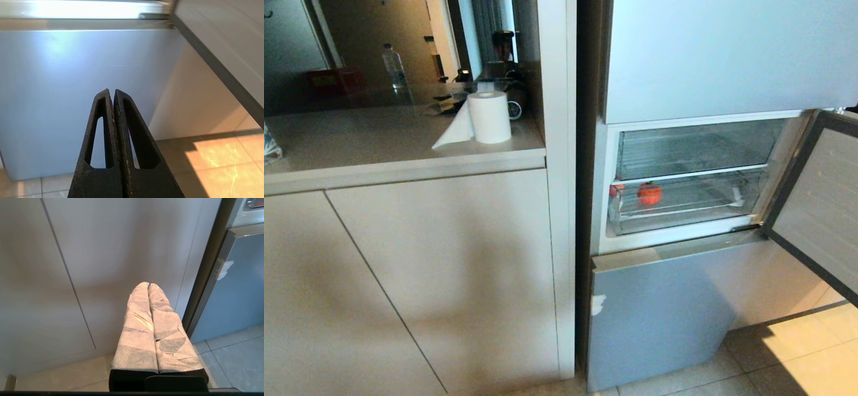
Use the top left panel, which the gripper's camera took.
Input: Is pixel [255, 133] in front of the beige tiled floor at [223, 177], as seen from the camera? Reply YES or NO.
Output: NO.
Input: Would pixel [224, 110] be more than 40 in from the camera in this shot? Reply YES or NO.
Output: YES.
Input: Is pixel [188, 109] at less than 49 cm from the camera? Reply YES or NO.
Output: NO.
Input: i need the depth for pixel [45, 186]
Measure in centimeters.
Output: 106.8 cm.
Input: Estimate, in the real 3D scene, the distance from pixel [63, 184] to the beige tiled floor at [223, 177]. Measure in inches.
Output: 33.9 in.
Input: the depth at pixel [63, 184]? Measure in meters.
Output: 1.097 m.
